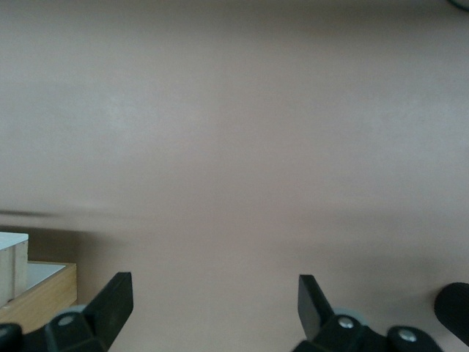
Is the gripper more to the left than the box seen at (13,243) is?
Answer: No.
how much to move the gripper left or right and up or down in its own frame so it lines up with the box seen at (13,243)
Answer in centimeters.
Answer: 31.4 centimeters left; 6.6 centimeters down.
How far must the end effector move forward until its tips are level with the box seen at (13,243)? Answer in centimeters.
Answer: Approximately 24.5 centimeters.
